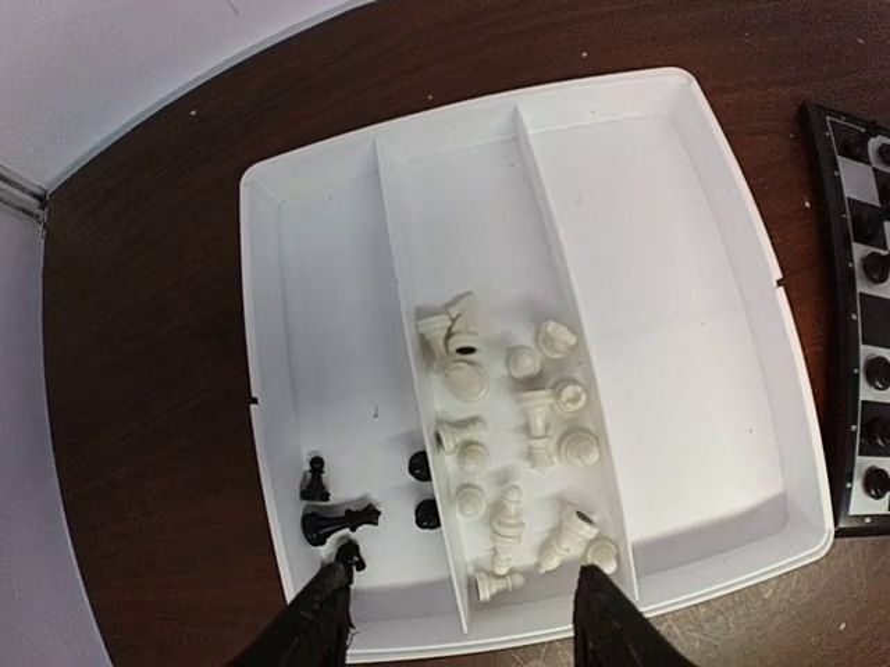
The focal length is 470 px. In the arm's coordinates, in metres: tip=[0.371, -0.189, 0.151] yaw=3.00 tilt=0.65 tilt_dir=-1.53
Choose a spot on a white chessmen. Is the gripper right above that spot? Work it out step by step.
White chessmen: at (576, 528)
Where the gripper would land: (498, 512)
Offset right in the image ~ 0.037 m
Offset up in the image ~ -0.008 m
Image right, in the arm's axes = (cos(yaw), sin(yaw)) = (cos(3.00), sin(3.00)) = (-0.990, 0.141)
Image up, in the arm's axes = (-sin(yaw), cos(yaw)) = (-0.141, -0.990)
Move = offset right * image right + offset up * image up = 0.037 * (-0.990, 0.141) + (-0.008) * (-0.141, -0.990) = (-0.036, 0.013) m
Goal = tip + move = (0.371, -0.189) + (-0.036, 0.013) = (0.335, -0.176) m
Distance to move = sqrt((-0.036)**2 + 0.013**2) = 0.038 m
Lined up (within 0.02 m)? 0.038 >= 0.02, so no
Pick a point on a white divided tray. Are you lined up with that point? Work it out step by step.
White divided tray: at (588, 204)
Where the gripper would land: (498, 512)
Offset right in the image ~ 0.054 m
Offset up in the image ~ 0.163 m
Image right, in the arm's axes = (cos(yaw), sin(yaw)) = (cos(3.00), sin(3.00)) = (-0.990, 0.141)
Image up, in the arm's axes = (-sin(yaw), cos(yaw)) = (-0.141, -0.990)
Move = offset right * image right + offset up * image up = 0.054 * (-0.990, 0.141) + 0.163 * (-0.141, -0.990) = (-0.076, -0.154) m
Goal = tip + move = (0.371, -0.189) + (-0.076, -0.154) = (0.295, -0.343) m
Distance to move = sqrt((-0.076)**2 + (-0.154)**2) = 0.172 m
Lined up (within 0.02 m)? 0.172 >= 0.02, so no
